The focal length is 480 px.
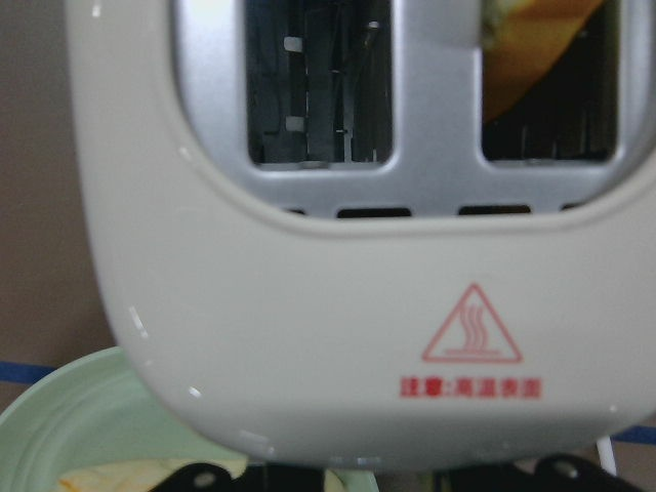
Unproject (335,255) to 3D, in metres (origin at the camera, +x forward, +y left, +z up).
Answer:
(0.087, -0.001, -0.002)

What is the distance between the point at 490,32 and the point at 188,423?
0.089m

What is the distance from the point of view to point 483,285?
0.088m

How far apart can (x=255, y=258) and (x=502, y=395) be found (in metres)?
0.053

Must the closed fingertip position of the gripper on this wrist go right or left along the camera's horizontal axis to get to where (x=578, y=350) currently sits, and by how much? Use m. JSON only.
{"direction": "right", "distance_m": 0.035}

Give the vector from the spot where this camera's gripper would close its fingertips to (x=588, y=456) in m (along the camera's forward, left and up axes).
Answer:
(0.097, -0.129, -0.057)

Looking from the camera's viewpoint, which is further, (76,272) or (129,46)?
(76,272)

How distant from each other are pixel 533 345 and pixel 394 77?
0.183 feet

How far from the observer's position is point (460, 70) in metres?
0.085

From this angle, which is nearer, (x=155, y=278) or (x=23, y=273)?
(x=155, y=278)

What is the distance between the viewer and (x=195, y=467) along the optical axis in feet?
0.356

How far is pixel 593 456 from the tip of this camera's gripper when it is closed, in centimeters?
17.3

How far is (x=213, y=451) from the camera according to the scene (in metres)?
0.241

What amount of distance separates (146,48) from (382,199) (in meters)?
0.051

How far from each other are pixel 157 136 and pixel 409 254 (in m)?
0.051

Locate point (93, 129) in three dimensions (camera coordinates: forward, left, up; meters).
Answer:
(0.086, 0.043, 0.021)

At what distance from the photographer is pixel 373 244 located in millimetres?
87

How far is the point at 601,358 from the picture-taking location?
89 millimetres

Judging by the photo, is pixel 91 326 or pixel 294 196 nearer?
pixel 294 196

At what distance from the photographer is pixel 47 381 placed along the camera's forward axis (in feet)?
0.723

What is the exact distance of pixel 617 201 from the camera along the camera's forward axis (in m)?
0.088

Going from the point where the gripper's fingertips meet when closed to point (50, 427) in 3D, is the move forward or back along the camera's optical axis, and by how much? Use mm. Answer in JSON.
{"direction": "forward", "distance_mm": 72}

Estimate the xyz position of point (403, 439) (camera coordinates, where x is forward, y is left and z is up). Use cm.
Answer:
(9.1, -1.4, -3.7)

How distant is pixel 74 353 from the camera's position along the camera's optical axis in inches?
9.47

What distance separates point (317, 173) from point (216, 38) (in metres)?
0.031
